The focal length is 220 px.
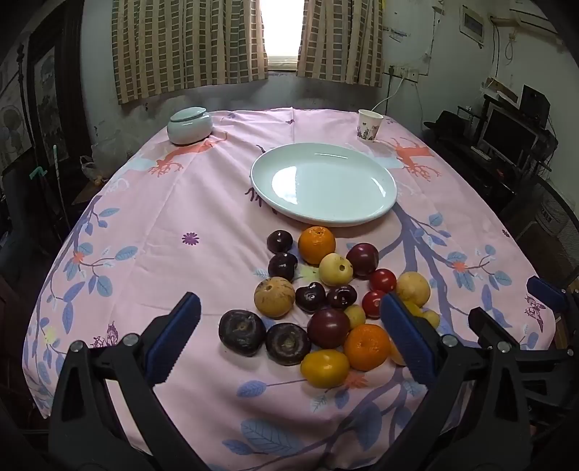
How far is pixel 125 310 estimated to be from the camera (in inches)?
8.04

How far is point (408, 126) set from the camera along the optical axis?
1217mm

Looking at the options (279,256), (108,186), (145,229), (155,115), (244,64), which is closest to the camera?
(279,256)

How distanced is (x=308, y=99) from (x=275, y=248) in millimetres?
1162

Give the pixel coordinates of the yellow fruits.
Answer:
[428, 317]

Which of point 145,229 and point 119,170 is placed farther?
point 119,170

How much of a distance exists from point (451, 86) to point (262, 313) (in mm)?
1754

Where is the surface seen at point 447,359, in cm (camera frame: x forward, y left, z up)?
(5.2, -5.5, -4.5)

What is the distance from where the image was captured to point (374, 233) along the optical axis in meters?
0.318

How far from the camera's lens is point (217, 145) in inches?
20.55

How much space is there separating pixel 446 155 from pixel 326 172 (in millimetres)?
1080

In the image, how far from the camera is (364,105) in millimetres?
1146

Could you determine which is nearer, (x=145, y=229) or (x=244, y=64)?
(x=145, y=229)

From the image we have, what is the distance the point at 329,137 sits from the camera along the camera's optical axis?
0.580 meters

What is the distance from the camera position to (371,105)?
1144 millimetres

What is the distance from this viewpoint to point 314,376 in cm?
15.6

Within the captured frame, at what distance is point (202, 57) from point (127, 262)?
43.64 inches

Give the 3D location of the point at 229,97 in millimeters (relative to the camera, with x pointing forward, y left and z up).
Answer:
(1083, 345, 762)
